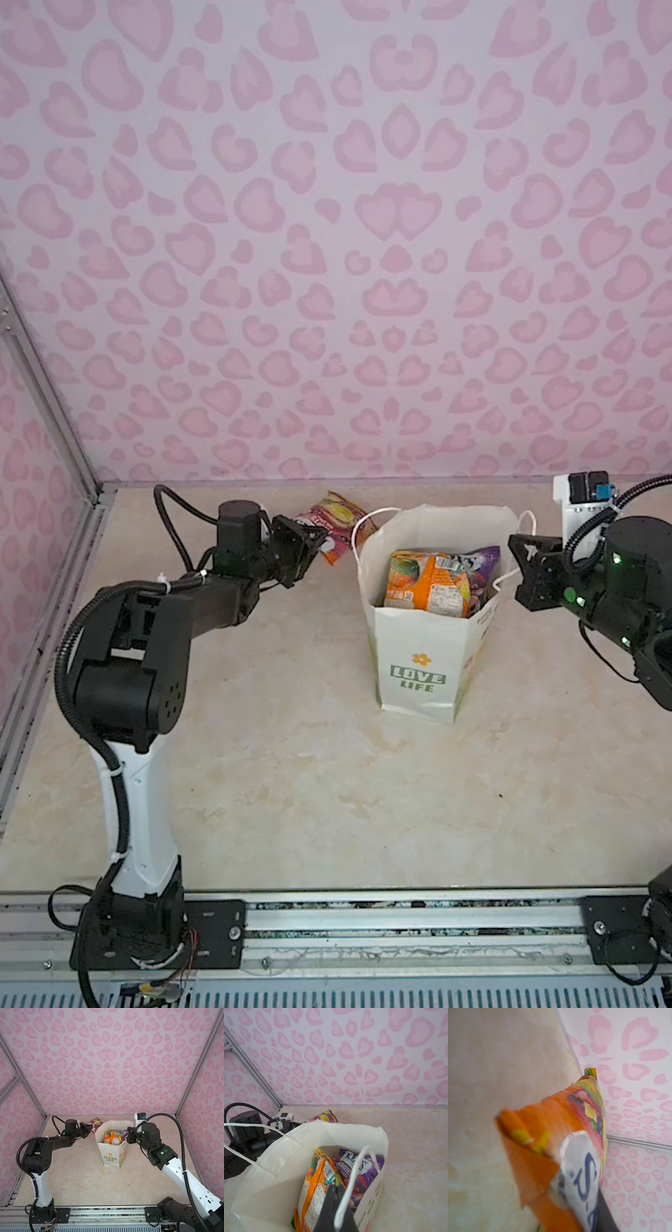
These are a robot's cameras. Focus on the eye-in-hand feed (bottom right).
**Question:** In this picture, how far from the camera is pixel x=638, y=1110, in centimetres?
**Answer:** 41.6 centimetres

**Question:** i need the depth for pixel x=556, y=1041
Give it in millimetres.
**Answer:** 191 millimetres

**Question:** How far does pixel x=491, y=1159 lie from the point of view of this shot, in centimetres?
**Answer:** 13.8 centimetres

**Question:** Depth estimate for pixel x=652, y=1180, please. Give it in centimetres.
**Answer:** 60.1 centimetres

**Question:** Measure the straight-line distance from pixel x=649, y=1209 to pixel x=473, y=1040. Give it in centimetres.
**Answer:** 85.3 centimetres

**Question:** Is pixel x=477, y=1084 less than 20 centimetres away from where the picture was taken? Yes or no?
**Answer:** Yes

